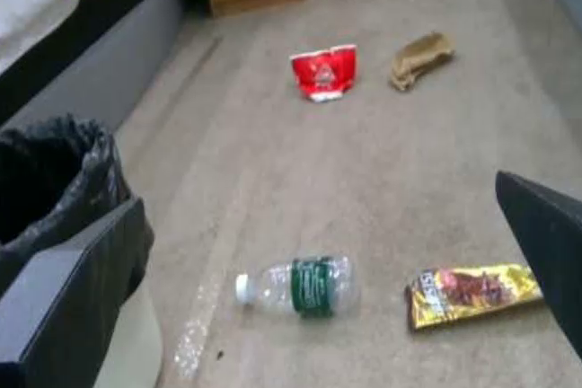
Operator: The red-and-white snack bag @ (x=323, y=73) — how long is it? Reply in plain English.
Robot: The object referred to as the red-and-white snack bag @ (x=323, y=73) is roughly 15.1 centimetres long.
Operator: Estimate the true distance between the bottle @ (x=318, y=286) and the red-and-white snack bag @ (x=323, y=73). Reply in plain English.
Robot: Taking depth into account, the bottle @ (x=318, y=286) and the red-and-white snack bag @ (x=323, y=73) are 57.8 centimetres apart.
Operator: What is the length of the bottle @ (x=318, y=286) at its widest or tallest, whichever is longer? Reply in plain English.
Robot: The physical length of the bottle @ (x=318, y=286) comes to roughly 18.2 centimetres.
